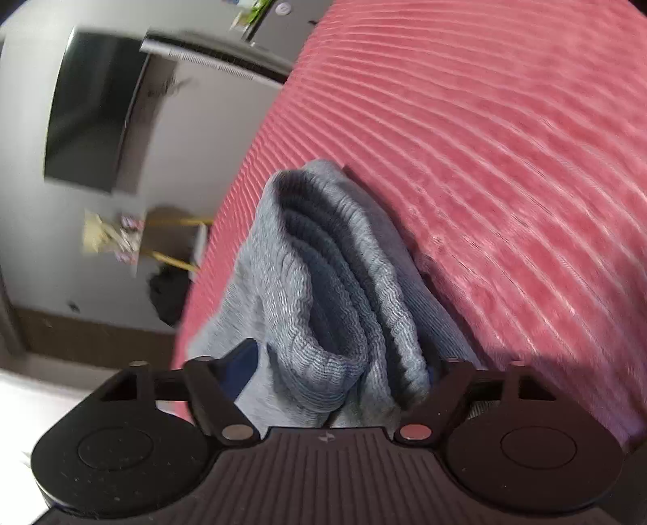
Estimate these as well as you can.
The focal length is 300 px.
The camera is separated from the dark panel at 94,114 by 1.09 m.
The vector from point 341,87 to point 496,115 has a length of 0.19 m.
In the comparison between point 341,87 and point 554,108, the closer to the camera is point 554,108.
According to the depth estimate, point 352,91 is 0.24 m from the camera.
